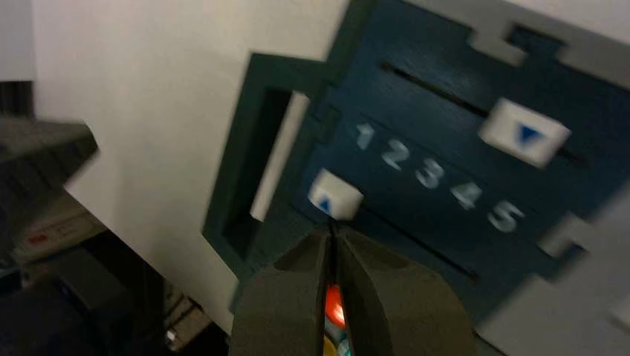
Prompt: Whats the length of the bottom slider
A rough figure will do.
Response: 2 cm

